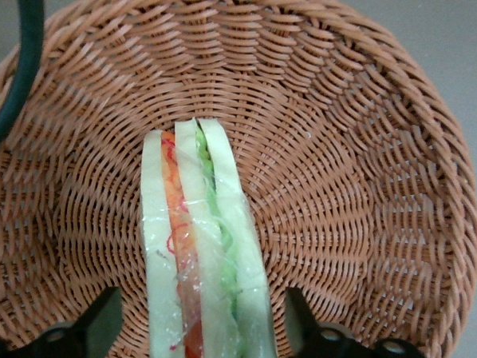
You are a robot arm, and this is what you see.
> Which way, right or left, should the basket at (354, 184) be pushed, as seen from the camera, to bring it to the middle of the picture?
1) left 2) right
1
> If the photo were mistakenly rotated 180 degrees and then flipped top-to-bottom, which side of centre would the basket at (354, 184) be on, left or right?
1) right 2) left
2
